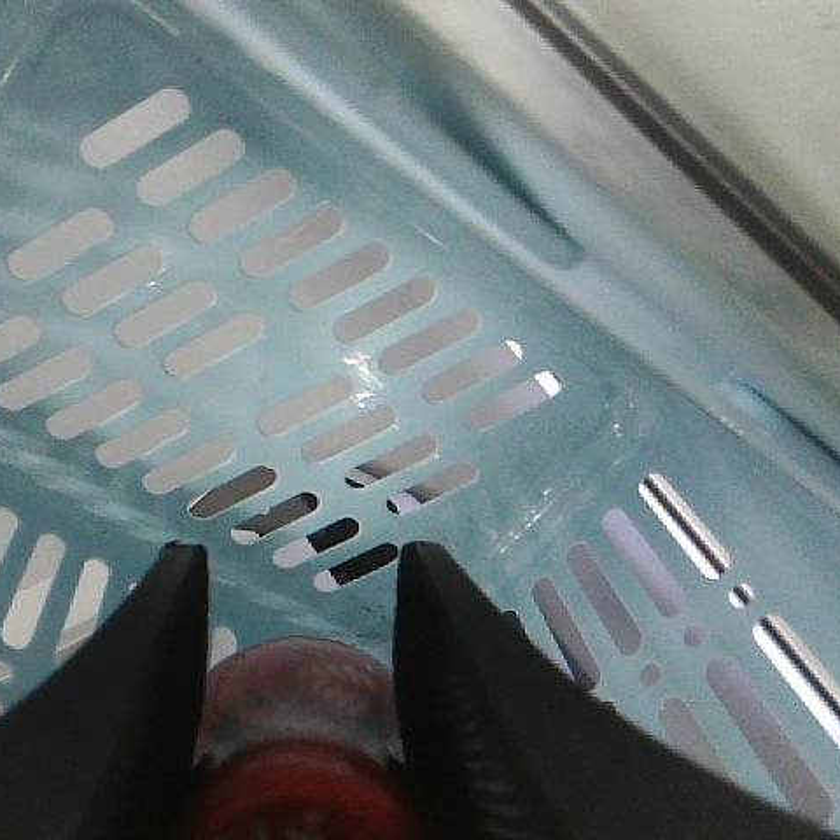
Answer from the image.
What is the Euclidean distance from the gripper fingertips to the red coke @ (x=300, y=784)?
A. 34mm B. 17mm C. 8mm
A. 34mm
